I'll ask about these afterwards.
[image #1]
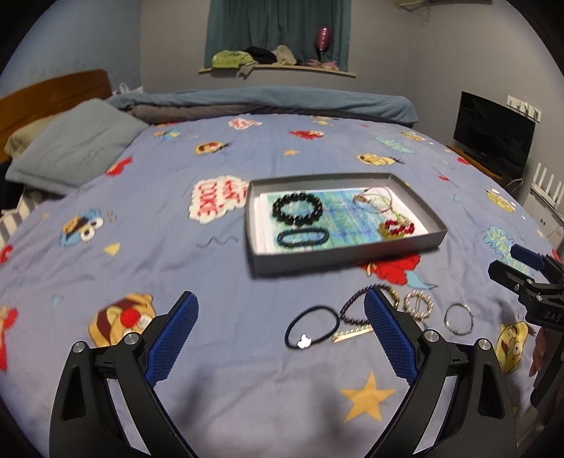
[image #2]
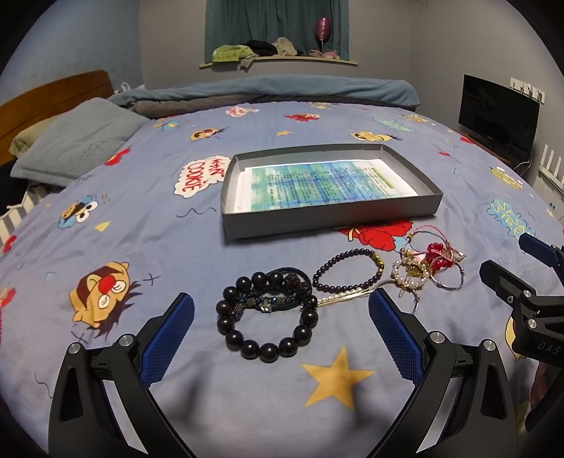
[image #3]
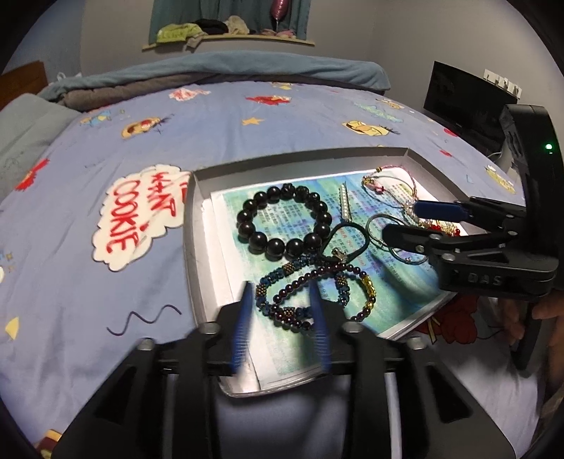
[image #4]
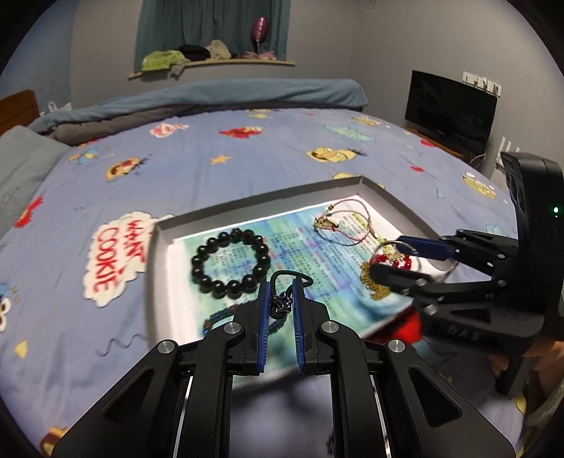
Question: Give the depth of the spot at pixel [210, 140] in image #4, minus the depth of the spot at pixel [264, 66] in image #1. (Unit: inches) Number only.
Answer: -45.9

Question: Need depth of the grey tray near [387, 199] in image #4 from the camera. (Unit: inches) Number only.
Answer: 10.7

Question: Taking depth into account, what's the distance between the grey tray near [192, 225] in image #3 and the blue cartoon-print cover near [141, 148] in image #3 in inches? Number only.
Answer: 9.8

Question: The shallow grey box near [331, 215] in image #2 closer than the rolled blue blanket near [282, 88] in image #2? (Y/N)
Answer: Y

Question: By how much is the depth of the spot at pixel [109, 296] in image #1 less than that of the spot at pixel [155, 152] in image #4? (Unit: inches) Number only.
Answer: 9.9

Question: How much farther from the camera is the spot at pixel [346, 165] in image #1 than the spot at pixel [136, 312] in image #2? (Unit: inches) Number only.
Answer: 13.7

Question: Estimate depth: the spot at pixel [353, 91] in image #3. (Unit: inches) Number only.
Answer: 31.6

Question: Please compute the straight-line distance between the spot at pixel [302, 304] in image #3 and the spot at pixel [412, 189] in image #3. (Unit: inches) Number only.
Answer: 8.6

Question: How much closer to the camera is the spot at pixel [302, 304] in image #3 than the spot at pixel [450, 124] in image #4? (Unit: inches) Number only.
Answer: 33.7

